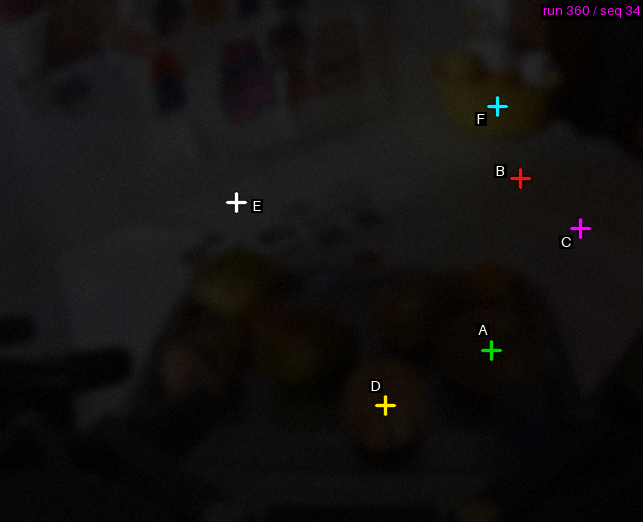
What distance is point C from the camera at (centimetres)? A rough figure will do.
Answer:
40 centimeters
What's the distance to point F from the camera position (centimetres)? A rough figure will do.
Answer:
54 centimeters
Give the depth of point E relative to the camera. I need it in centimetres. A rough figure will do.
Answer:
52 centimeters
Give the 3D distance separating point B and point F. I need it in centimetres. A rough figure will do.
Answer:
12 centimeters
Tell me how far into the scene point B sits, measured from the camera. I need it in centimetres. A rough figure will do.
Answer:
50 centimeters
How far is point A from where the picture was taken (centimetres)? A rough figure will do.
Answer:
24 centimeters
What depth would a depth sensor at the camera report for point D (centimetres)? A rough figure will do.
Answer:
21 centimeters
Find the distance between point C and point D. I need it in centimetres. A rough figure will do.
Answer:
32 centimeters
